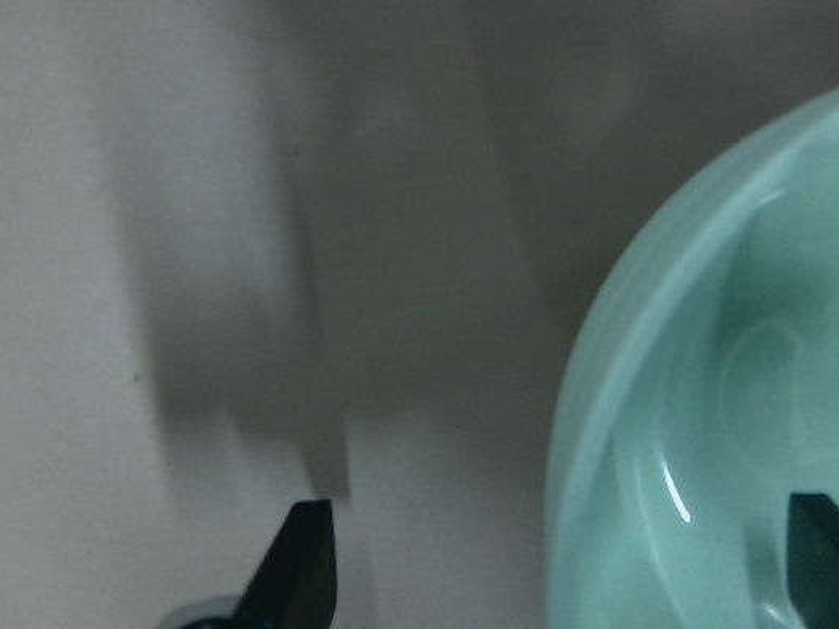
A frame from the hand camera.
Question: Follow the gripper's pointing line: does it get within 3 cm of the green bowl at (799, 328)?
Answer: No.

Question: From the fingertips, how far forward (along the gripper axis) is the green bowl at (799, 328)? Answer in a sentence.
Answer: To be level with the green bowl at (799, 328), the gripper must still advance 0.8 cm.

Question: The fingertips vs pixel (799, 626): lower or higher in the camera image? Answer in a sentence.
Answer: In the camera image, the fingertips appear higher than pixel (799, 626).

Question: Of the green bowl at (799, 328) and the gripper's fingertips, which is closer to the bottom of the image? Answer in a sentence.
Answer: The gripper's fingertips are closer to the bottom edge than the green bowl at (799, 328).

